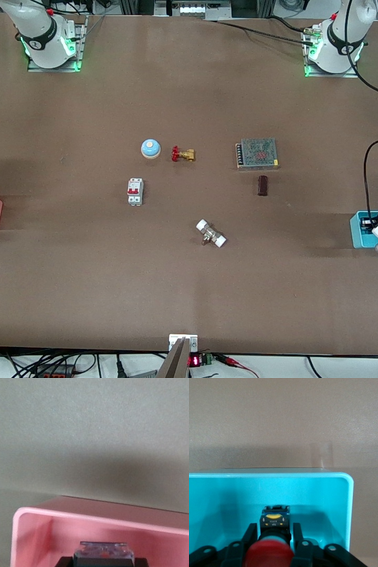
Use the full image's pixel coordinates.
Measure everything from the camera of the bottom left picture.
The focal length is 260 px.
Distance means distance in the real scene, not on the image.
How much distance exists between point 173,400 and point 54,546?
164mm

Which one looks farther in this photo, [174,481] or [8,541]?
[8,541]

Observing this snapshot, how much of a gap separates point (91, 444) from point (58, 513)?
0.262 feet

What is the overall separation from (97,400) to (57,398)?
0.110ft

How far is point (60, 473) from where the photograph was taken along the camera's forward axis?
0.755ft

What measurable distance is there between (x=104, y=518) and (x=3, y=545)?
4.86 inches

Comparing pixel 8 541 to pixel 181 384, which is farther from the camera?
pixel 8 541

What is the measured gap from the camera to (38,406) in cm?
22.4

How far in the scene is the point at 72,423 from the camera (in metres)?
0.224

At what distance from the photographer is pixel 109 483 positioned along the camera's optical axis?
0.746 ft

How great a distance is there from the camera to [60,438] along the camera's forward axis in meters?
0.226

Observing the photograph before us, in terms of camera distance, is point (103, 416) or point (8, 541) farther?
point (8, 541)

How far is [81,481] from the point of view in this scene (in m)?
0.230

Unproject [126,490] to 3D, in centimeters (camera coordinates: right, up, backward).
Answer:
(2.8, -1.5, -22.7)

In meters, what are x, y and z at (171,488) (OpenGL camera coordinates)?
(0.067, -0.014, -0.223)

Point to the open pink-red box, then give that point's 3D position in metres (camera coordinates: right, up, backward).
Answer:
(121,521), at (0.017, -0.031, -0.164)

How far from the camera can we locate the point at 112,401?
0.715ft

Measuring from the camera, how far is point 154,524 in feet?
0.547
